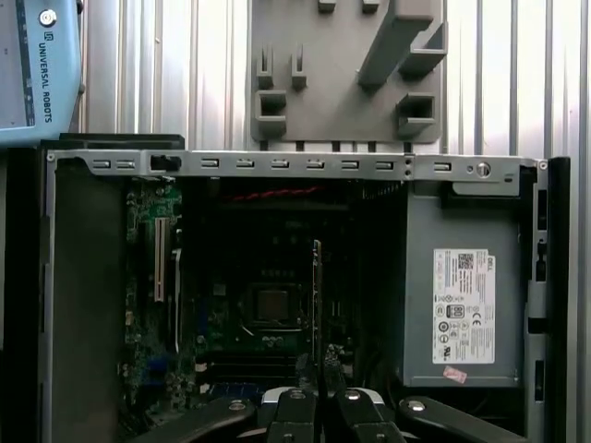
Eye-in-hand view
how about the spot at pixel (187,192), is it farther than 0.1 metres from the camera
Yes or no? Yes.
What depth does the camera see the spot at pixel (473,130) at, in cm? 40.2 centimetres.
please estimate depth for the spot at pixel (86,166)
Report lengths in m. 0.234 metres.
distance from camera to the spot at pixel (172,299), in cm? 31.5 centimetres.
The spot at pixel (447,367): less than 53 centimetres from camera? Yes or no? Yes.
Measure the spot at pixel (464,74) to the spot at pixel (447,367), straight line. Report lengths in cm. 31.9 centimetres.
